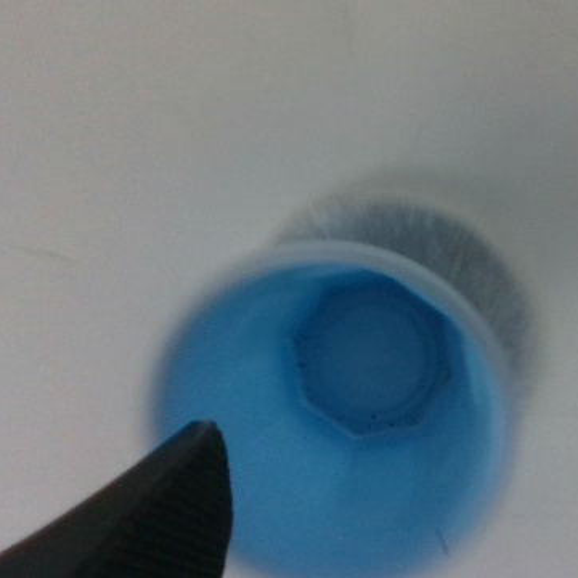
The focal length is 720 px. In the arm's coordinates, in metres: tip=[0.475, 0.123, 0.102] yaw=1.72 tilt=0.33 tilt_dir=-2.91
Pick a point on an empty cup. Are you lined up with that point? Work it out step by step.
Empty cup: at (370, 386)
Where the gripper would land: (438, 395)
Gap right in the picture ≈ -0.020 m
Gap up in the picture ≈ 0.003 m
Picture right, in the arm's axes = (cos(yaw), sin(yaw)) = (cos(1.72), sin(1.72)) = (-0.149, 0.989)
Picture up, in the arm's axes = (-sin(yaw), cos(yaw)) = (-0.989, -0.149)
Move = gap right · picture right + gap up · picture up = -0.020 · (-0.149, 0.989) + 0.003 · (-0.989, -0.149) = (0.000, -0.020) m
Goal = tip + move = (0.475, 0.123) + (0.000, -0.020) = (0.475, 0.103) m
Distance to move = √(0.000² + (-0.020)²) = 0.02000 m
Lined up (within 0.02 m)? 0.02000 ≥ 0.02, so no
